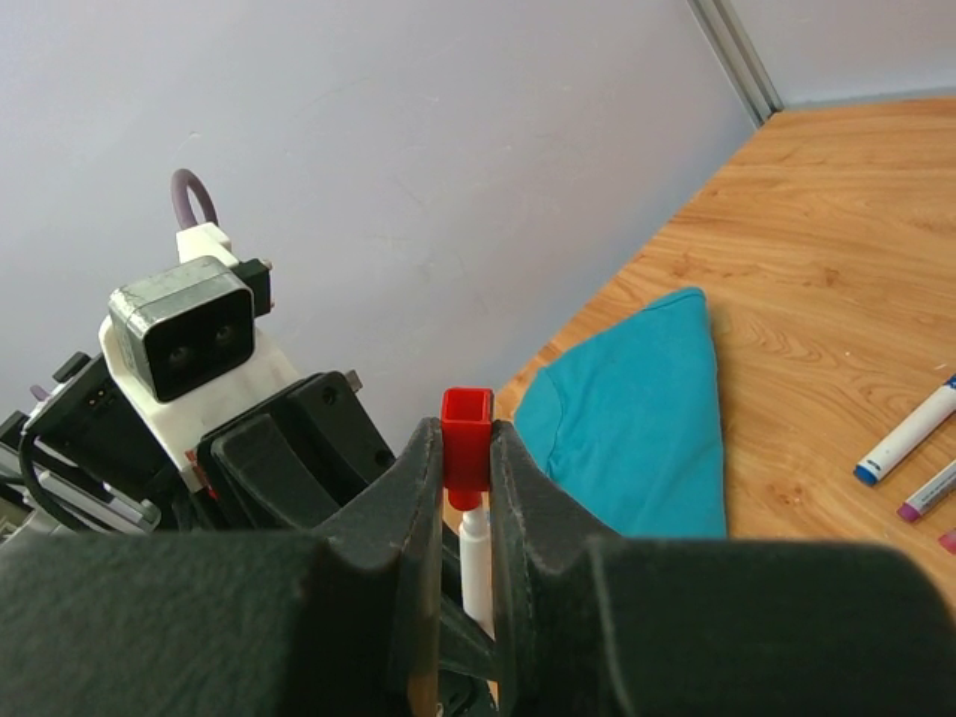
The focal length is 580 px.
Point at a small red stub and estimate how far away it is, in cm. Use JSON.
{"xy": [466, 407], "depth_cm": 13.9}
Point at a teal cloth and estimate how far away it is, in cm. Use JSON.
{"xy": [619, 418], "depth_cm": 54.4}
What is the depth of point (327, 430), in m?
0.22
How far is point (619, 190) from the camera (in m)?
0.81
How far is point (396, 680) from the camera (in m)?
0.07
